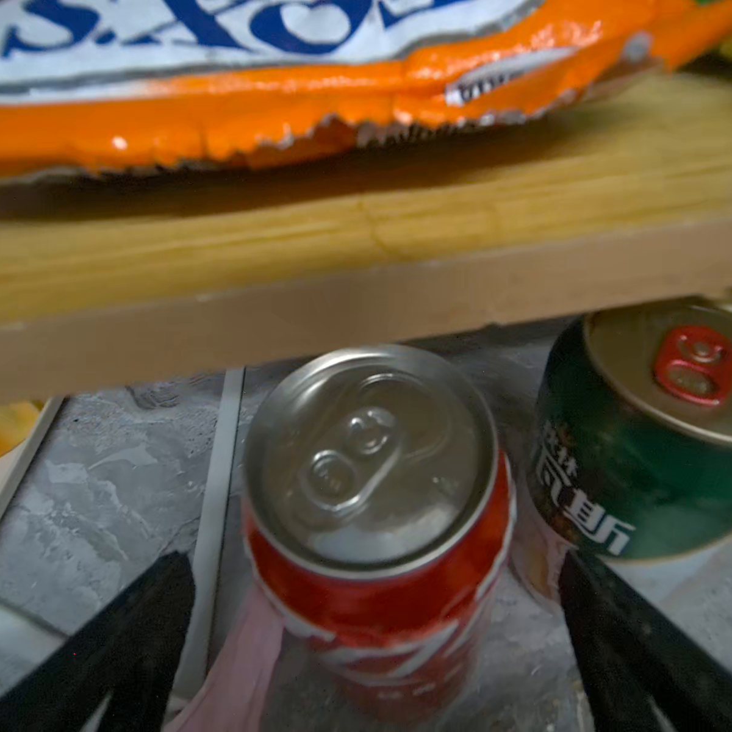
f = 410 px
Please estimate how far the red can at column 368, row 456 lies ahead of the gripper tips along its pointing axis.
0.5 cm
How much do I need to move up or down, in my own frame, to center the gripper on the red can at column 368, row 456?
up by 3.0 cm
